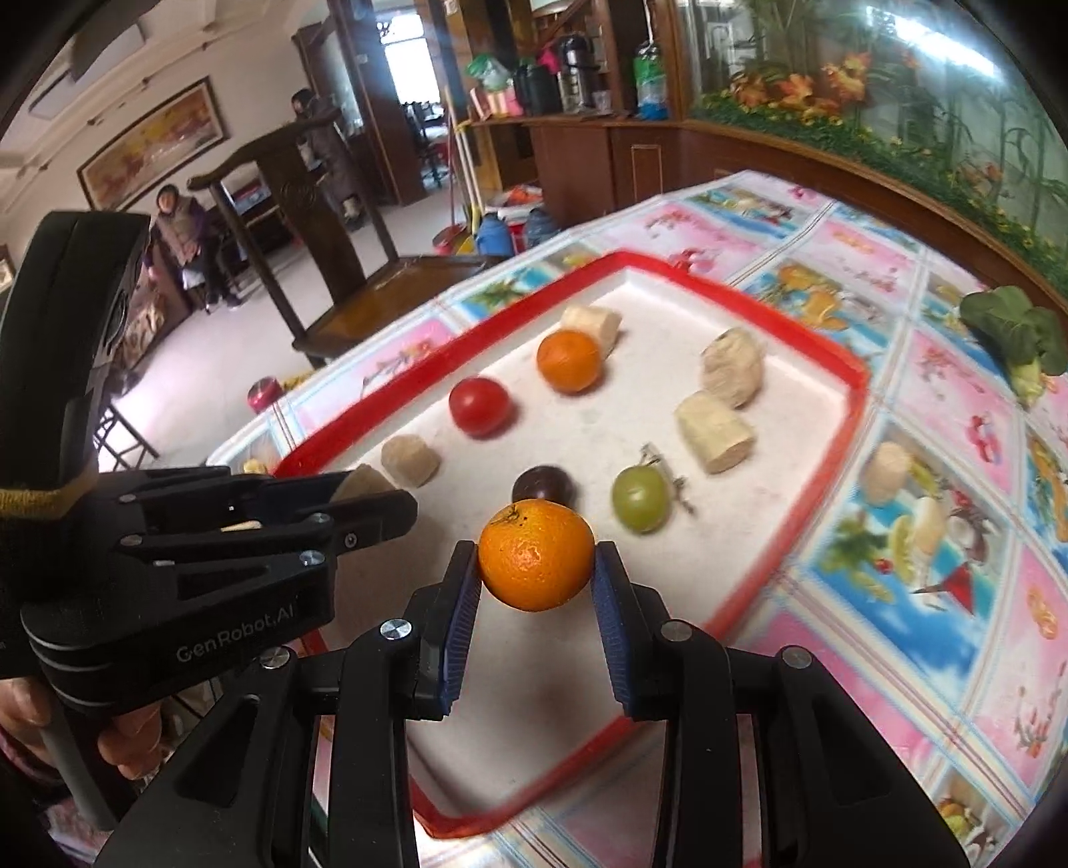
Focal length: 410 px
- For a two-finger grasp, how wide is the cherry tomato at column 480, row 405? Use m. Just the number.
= 0.030
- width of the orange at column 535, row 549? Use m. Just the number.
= 0.033
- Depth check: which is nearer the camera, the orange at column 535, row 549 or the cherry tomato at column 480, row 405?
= orange
